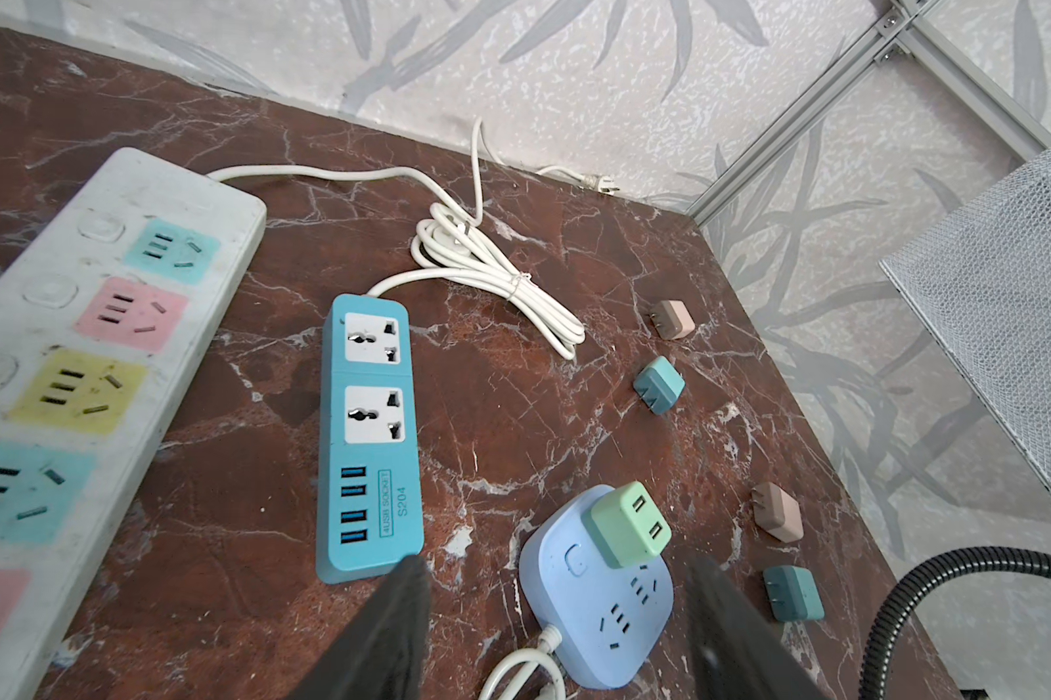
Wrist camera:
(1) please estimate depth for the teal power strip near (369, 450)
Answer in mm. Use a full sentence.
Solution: Relative to the camera, the teal power strip near (369, 450) sits at a depth of 256 millimetres.
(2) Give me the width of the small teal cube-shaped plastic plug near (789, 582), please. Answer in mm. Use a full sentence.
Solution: The real width of the small teal cube-shaped plastic plug near (789, 582) is roughly 47 millimetres.
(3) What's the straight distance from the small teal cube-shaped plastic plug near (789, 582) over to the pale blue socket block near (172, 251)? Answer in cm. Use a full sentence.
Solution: The estimated distance from the pale blue socket block near (172, 251) to the small teal cube-shaped plastic plug near (789, 582) is 53.1 centimetres.
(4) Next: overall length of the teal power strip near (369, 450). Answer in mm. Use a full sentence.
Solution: At full length, the teal power strip near (369, 450) measures close to 161 millimetres.
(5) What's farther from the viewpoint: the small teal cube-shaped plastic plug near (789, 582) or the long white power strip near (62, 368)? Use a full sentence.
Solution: Seen from the camera, of the small teal cube-shaped plastic plug near (789, 582) and the long white power strip near (62, 368) the further one is the small teal cube-shaped plastic plug.
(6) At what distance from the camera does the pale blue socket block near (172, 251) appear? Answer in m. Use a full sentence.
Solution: Relative to the camera, the pale blue socket block near (172, 251) sits at a depth of 0.250 metres.
